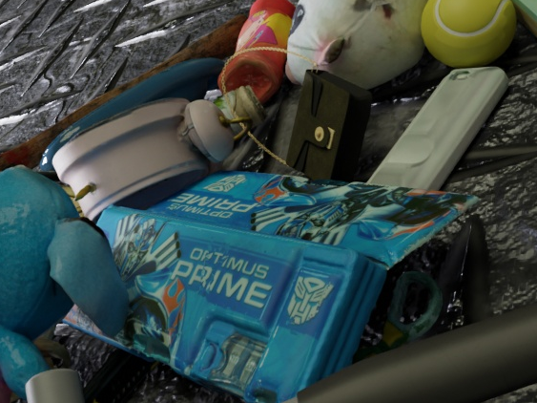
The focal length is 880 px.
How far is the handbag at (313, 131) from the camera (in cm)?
67.3
